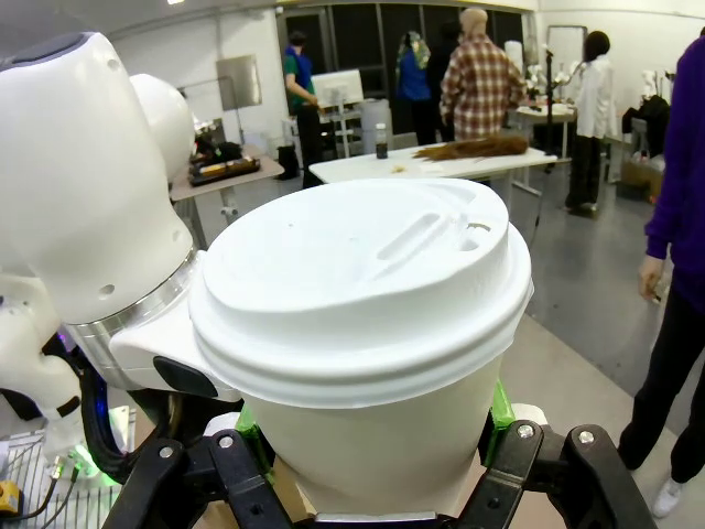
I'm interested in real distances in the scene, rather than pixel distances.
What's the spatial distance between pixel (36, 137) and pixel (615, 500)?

about 21 cm

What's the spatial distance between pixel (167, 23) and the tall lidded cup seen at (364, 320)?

about 583 cm

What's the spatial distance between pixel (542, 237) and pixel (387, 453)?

about 324 cm

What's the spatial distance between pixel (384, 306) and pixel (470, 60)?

about 243 cm

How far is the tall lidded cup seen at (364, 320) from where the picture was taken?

about 7 cm

